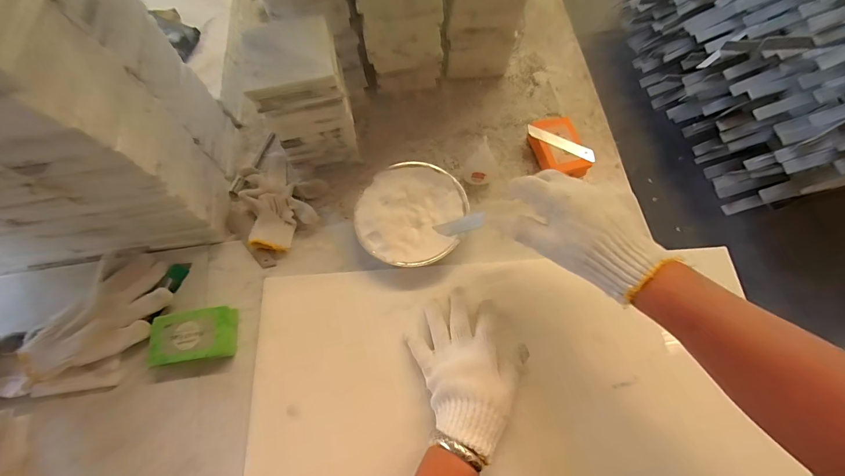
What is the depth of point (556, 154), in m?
0.51
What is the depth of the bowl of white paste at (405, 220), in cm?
48.4
